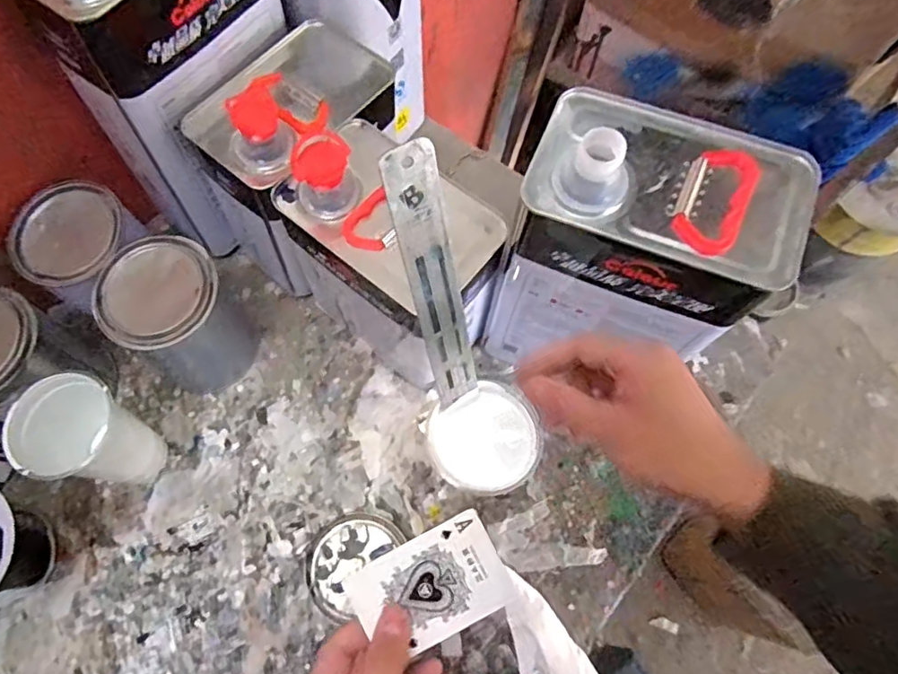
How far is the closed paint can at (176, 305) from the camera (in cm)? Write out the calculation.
Edges: (109, 264), (255, 358)
True size ≈ 16.5 cm
Size in pixels = √((255 − 109)² + (358 − 264)²) = 174 px
Focal length ≈ 580 px
Depth = focal length × true size ÷ size in pixels = 580 × 16.5 ÷ 174 = 55.0 cm
